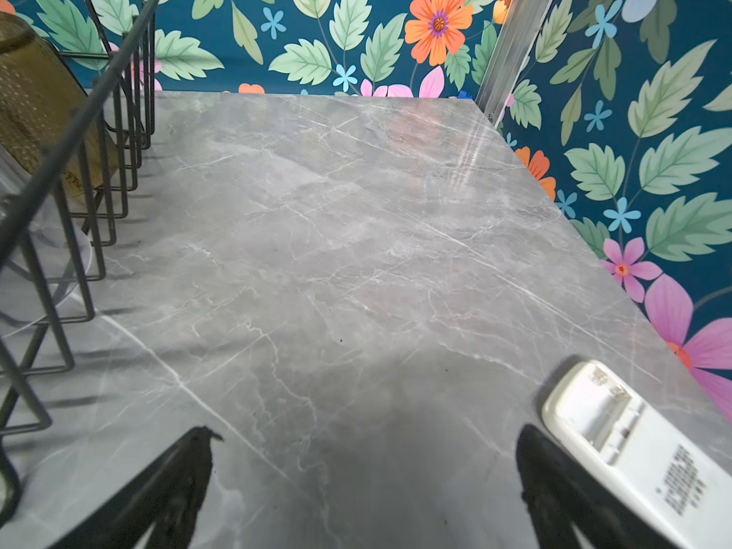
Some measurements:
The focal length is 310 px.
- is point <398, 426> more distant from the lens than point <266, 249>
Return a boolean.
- False
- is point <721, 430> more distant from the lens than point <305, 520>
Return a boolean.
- True
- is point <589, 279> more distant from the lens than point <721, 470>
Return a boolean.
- True
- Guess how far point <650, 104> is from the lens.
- 277 mm
